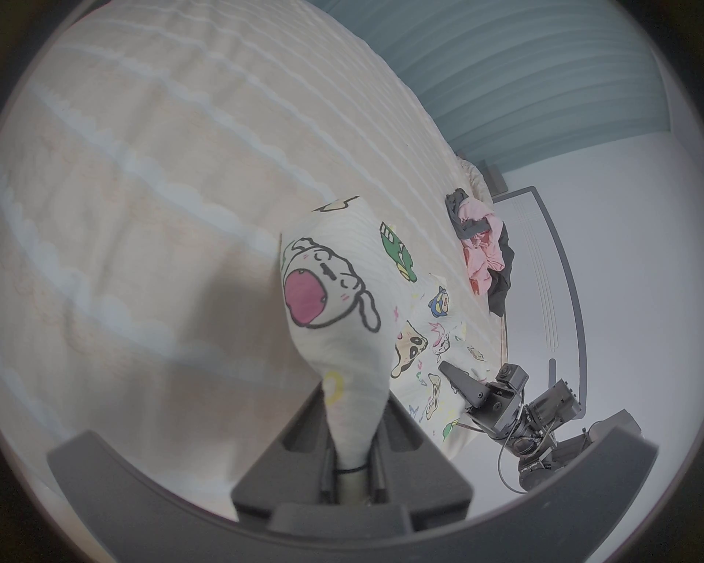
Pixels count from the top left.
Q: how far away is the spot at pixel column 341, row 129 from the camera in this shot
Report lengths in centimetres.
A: approximately 20.3 centimetres
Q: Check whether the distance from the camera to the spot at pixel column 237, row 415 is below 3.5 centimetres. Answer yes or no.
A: no
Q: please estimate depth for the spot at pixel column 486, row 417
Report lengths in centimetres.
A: approximately 15.9 centimetres
